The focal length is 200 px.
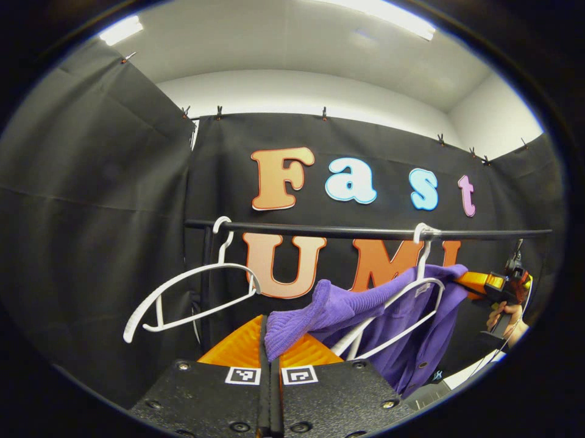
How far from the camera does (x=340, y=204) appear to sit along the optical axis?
0.767 m

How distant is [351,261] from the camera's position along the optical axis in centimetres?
72.0

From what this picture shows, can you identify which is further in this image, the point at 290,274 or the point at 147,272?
the point at 290,274

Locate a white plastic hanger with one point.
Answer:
[400,304]

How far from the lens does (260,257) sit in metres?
0.718

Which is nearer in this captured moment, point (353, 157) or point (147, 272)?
point (147, 272)

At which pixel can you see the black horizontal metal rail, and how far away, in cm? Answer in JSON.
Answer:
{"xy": [358, 232], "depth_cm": 25.9}

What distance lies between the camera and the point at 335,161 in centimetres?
80.9

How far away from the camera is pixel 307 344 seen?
0.088m

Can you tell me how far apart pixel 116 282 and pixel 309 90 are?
1402 mm

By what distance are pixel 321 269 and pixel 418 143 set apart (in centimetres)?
95.0

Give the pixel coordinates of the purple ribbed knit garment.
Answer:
[367, 311]

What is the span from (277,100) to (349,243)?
94.3 centimetres

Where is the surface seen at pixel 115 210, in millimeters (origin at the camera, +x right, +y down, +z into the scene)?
(-500, -30, 384)

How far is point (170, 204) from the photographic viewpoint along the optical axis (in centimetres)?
64.7

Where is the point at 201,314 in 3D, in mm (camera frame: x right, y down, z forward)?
(-138, 171, 245)

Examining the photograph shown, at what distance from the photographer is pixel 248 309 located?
2.315 ft

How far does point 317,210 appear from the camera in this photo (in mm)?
758

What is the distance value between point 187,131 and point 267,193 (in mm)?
563
